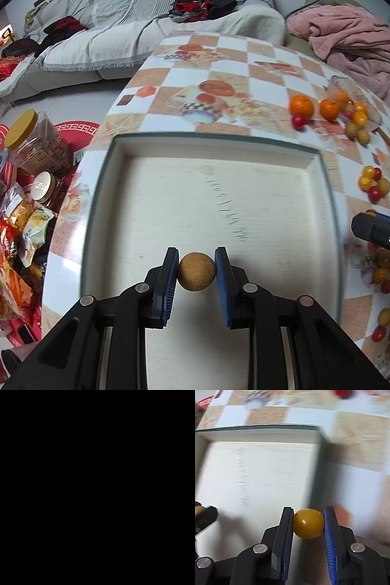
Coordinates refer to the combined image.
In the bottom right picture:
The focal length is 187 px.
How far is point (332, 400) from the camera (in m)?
0.218
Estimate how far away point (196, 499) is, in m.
0.243
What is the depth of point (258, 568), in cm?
6.6
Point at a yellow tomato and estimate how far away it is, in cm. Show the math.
Location: (308, 523)
Endpoints: (308, 508), (308, 539)
Size in pixels = 539 - 508 = 31 px
Real size ≈ 1.9 cm
Depth = focal length × real size / size in pixels = 187 × 1.9 / 31 = 11.5 cm
